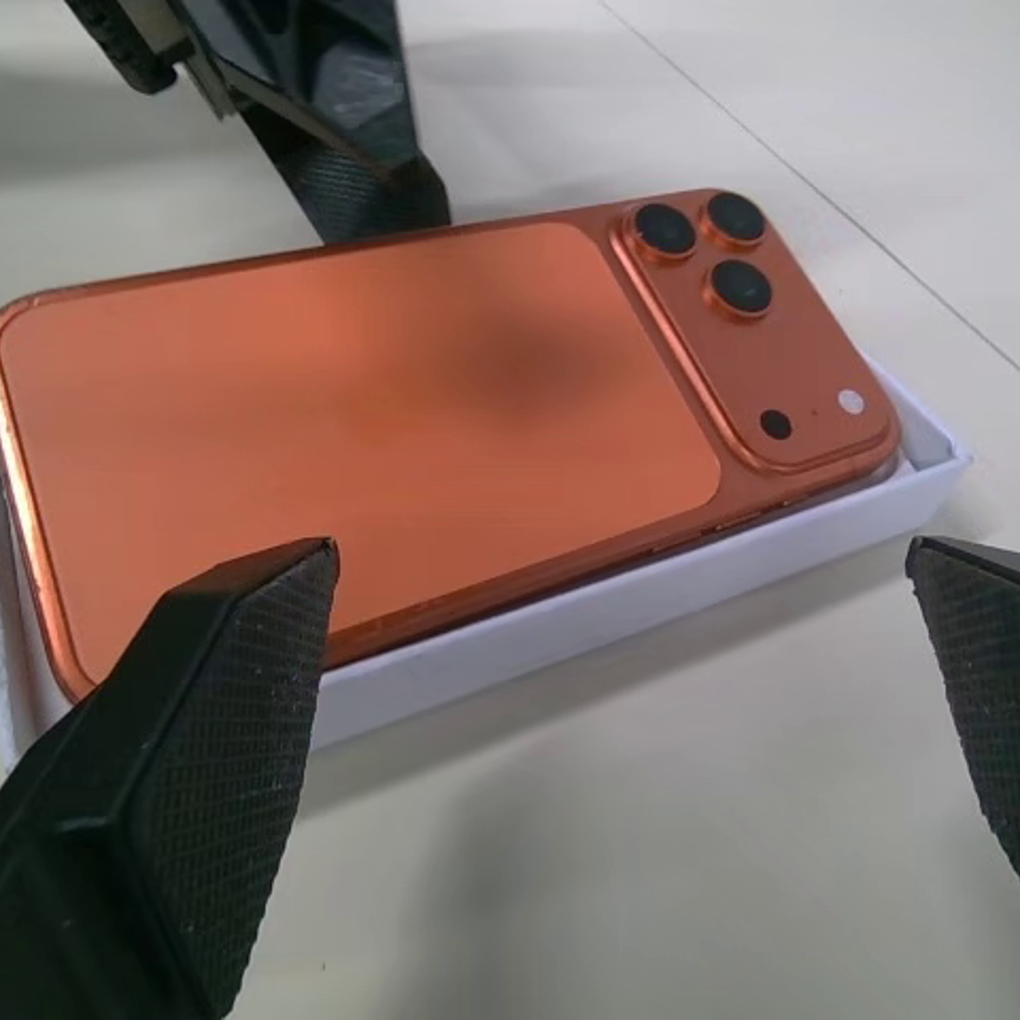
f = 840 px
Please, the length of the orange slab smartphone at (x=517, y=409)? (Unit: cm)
It's about 16.5cm long.
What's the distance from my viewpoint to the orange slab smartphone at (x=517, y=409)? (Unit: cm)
Looks like 15.7cm.
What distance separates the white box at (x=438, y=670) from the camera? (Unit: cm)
It's 14.0cm away.
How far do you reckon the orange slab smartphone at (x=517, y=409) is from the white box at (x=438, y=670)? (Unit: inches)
Estimated: 2.0in.
